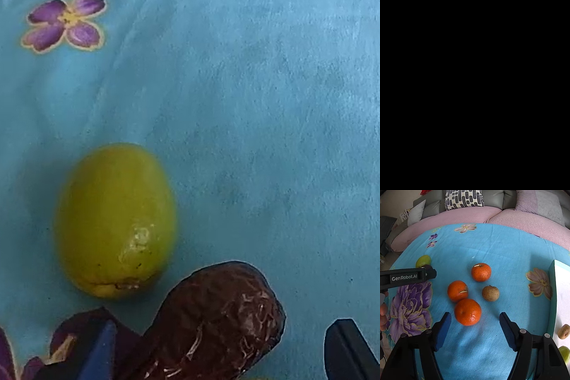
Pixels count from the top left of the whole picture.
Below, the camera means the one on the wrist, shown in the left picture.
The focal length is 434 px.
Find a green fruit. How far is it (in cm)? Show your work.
Pixel: (114, 221)
Edge pixels: (104, 146), (126, 296)
Size in pixels = sqrt((126 - 104)^2 + (296 - 146)^2) = 152 px
True size: about 4.6 cm
Depth = focal length * true size / size in pixels = 434 * 4.6 / 152 = 13.1 cm
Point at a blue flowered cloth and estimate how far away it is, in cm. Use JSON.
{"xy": [280, 80], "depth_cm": 17.8}
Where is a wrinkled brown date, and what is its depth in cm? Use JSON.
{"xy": [202, 341], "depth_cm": 10.9}
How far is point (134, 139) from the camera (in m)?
0.160
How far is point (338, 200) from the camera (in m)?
0.158
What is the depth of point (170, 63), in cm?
17.6
